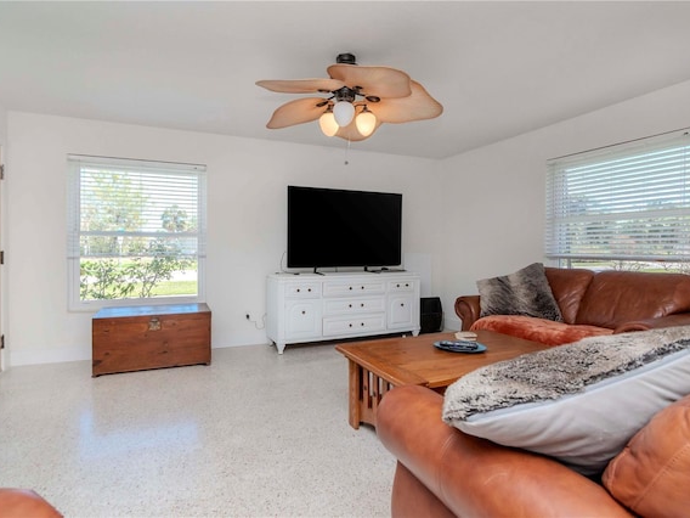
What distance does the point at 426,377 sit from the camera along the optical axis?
5.86 ft

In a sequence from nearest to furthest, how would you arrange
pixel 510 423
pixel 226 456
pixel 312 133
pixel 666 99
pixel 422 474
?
pixel 510 423 < pixel 422 474 < pixel 226 456 < pixel 666 99 < pixel 312 133

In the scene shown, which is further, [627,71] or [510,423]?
[627,71]

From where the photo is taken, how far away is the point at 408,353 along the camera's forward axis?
2.20 metres

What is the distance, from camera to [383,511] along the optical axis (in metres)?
1.53

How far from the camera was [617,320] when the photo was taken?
2904mm

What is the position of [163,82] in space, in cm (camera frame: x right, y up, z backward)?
(-130, 127, -271)

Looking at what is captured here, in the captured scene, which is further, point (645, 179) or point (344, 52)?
point (645, 179)

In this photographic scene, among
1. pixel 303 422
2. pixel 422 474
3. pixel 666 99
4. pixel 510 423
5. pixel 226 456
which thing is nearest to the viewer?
pixel 510 423

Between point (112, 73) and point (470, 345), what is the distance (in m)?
2.94

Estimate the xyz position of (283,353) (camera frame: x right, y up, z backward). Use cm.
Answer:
(-62, -95, -384)

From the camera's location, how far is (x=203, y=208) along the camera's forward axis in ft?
13.0

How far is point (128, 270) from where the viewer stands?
146 inches

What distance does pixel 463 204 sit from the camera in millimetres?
4876

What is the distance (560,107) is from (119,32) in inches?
130

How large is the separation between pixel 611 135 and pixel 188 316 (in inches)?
155

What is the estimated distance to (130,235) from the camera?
3.69 metres

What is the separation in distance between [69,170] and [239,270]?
181 centimetres

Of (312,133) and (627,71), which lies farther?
(312,133)

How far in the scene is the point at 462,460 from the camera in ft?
2.70

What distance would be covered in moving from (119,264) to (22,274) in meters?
0.77

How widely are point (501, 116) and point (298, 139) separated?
80.3 inches

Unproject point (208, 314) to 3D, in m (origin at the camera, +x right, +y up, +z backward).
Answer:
(-1.22, -0.49, -3.36)
